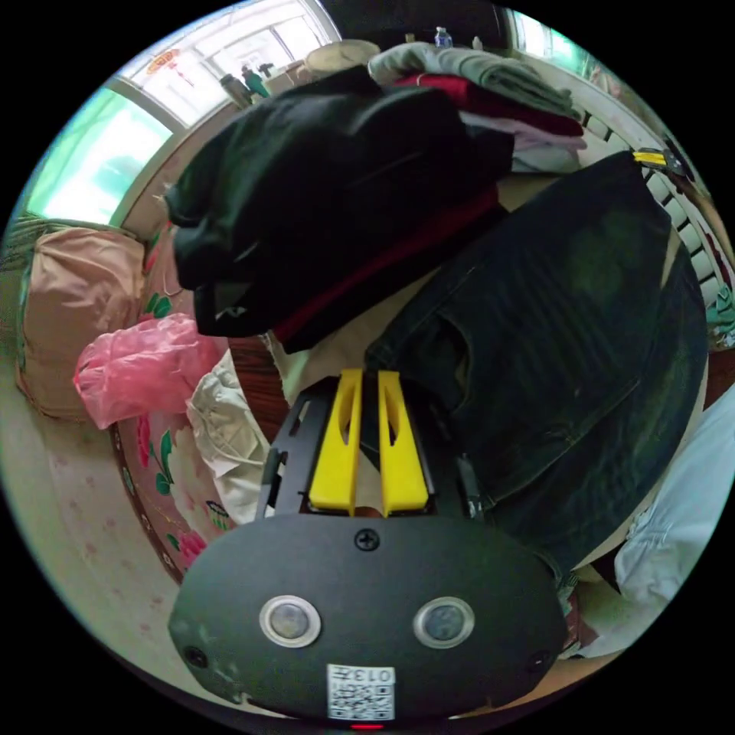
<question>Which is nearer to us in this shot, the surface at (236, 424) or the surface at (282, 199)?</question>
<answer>Between the surface at (282, 199) and the surface at (236, 424), the nearer to the camera turns out to be the surface at (282, 199).</answer>
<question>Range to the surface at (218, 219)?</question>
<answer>From where the picture was taken, the surface at (218, 219) is about 17.0 cm away.</answer>
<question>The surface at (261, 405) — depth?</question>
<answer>The estimated depth of the surface at (261, 405) from the camera is 38.5 cm.</answer>
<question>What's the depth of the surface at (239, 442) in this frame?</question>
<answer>The range from the camera to the surface at (239, 442) is 46.1 cm.</answer>
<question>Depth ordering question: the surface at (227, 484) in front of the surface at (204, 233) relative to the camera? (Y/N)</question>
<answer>N</answer>
